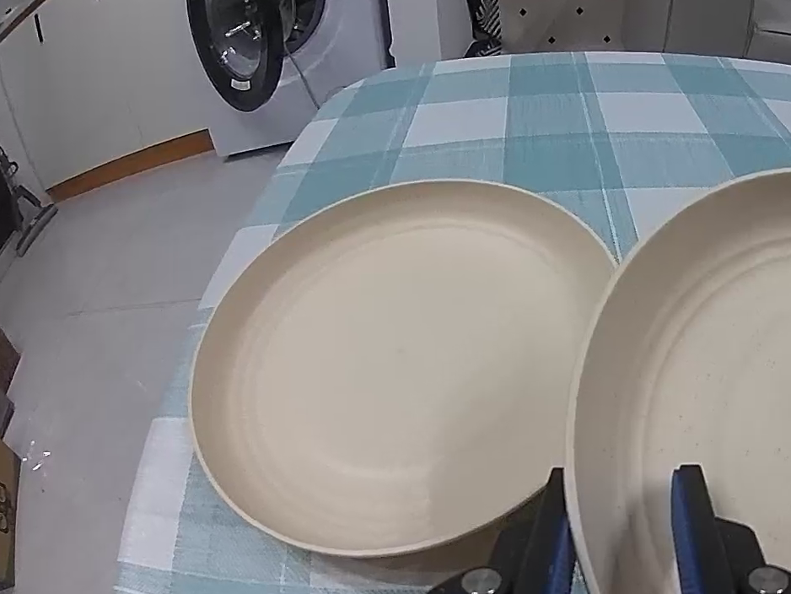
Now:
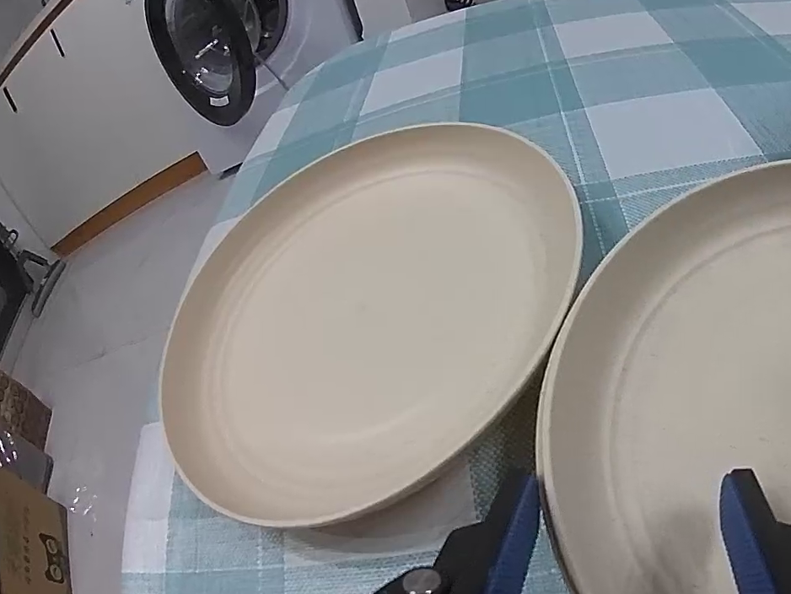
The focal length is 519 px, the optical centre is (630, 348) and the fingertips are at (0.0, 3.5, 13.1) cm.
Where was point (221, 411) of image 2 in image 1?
[250, 423]
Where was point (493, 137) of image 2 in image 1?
[539, 207]
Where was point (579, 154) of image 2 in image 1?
[618, 235]
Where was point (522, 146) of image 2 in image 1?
[566, 220]
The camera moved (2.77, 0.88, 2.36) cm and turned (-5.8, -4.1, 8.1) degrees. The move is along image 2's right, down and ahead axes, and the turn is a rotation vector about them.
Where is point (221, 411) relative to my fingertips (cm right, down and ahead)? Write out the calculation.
In image 1: (250, 423)
Lens distortion: too large to triangulate
Depth ~ 16.7 cm
Right of the camera ~ -17.2 cm
Down from the camera ~ 2.7 cm
Offset = (right, down, depth) - fingertips = (-17.2, 2.7, 16.7) - (0.0, 3.5, 13.1) = (-17.2, -0.8, 3.6) cm
Between the fingers? no
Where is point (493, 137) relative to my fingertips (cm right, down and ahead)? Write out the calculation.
In image 1: (539, 207)
Lens distortion: too large to triangulate
Depth ~ 21.7 cm
Right of the camera ~ -6.2 cm
Down from the camera ~ -9.6 cm
Offset = (right, down, depth) - fingertips = (-6.2, -9.6, 21.7) - (0.0, 3.5, 13.1) = (-6.2, -13.1, 8.6) cm
Between the fingers? no
